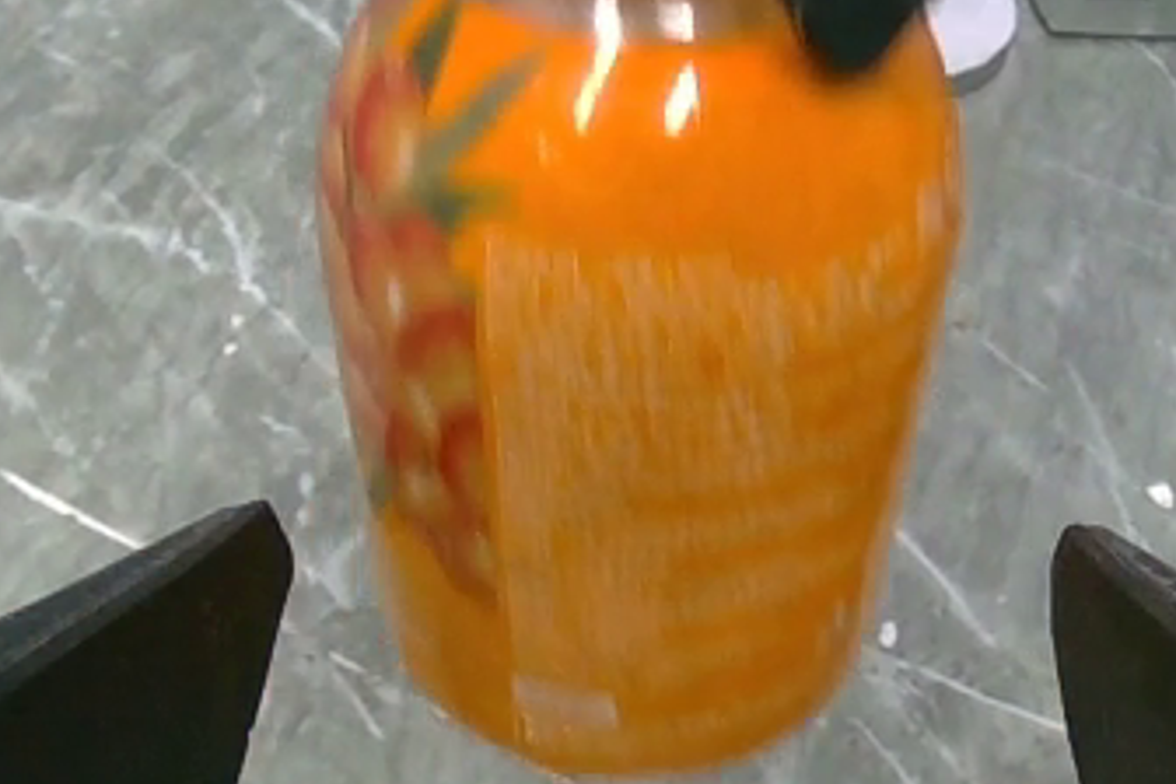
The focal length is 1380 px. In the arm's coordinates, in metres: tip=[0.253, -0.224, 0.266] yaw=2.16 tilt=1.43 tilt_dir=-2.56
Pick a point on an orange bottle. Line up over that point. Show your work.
Orange bottle: pixel (638, 257)
Where the gripper would land: (662, 552)
Offset right in the picture ≈ -0.004 m
Offset up in the picture ≈ 0.003 m
Picture right, in the arm's axes = (cos(yaw), sin(yaw)) = (cos(2.16), sin(2.16)) = (-0.556, 0.831)
Picture up, in the arm's axes = (-sin(yaw), cos(yaw)) = (-0.831, -0.556)
Move = offset right × picture right + offset up × picture up = -0.004 × (-0.556, 0.831) + 0.003 × (-0.831, -0.556) = (0.000, -0.005) m
New position = tip + move = (0.253, -0.224) + (0.000, -0.005) = (0.253, -0.229) m
Length of the move = √(0.000² + (-0.005)²) = 0.005 m
Lined up already (within 0.02 m)? 0.005 < 0.02, so yes
